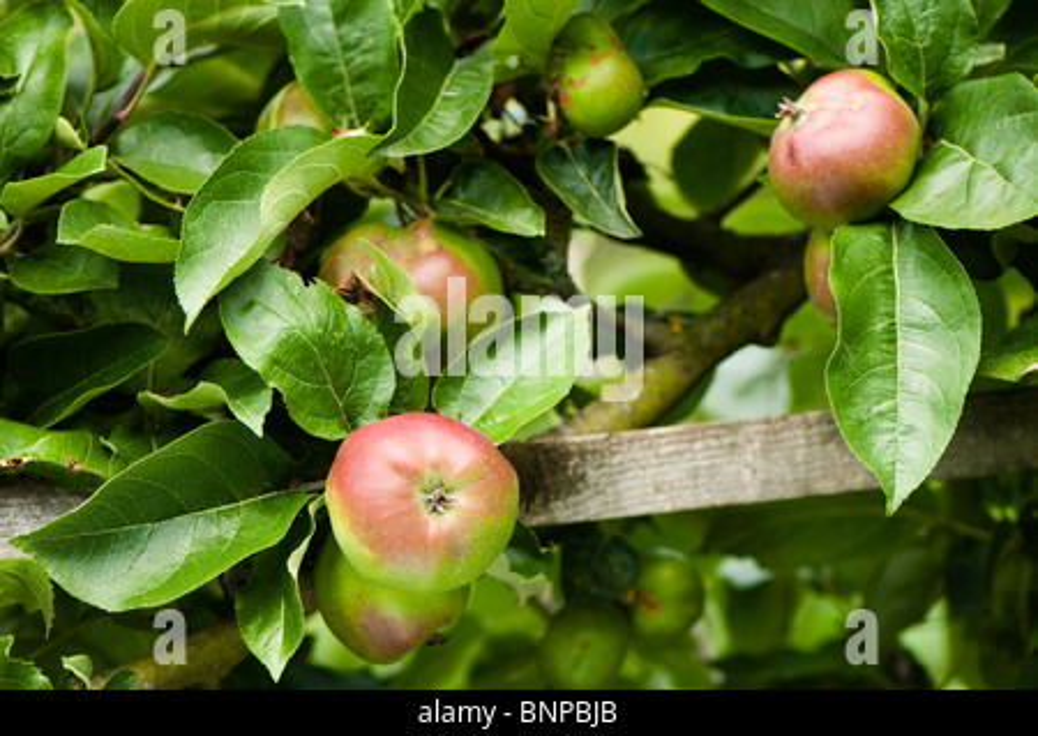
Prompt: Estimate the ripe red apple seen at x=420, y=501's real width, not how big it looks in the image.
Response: 62 mm

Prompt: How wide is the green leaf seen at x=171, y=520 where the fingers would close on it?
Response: 47 mm

